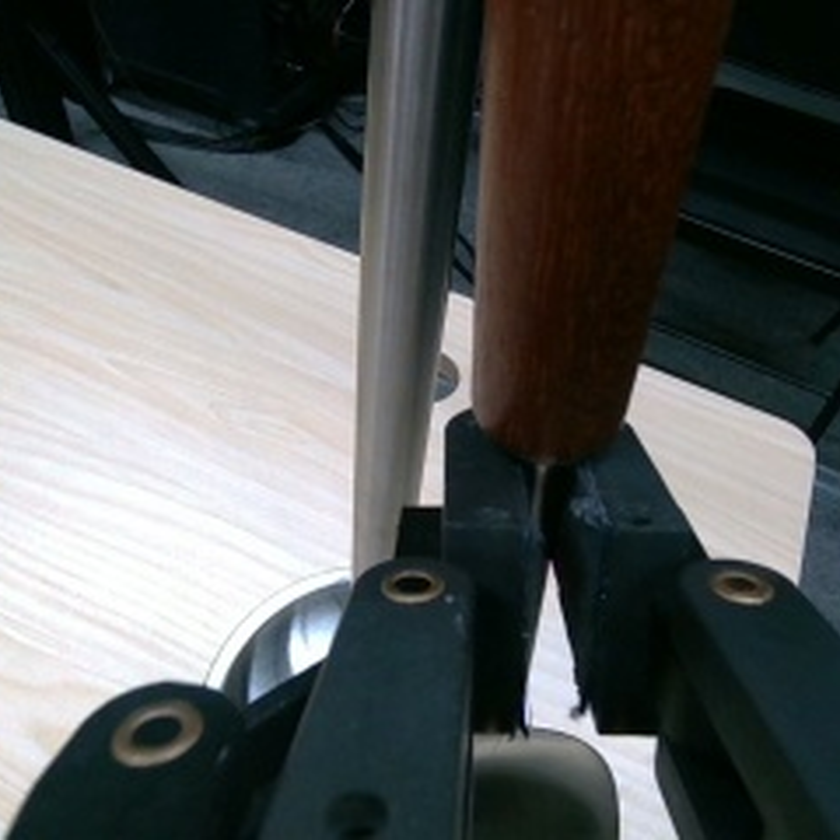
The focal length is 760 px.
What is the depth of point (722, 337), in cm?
149.1
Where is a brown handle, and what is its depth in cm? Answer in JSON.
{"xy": [603, 64], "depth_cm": 6.2}
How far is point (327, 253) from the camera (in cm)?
55.8
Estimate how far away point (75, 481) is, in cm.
40.8
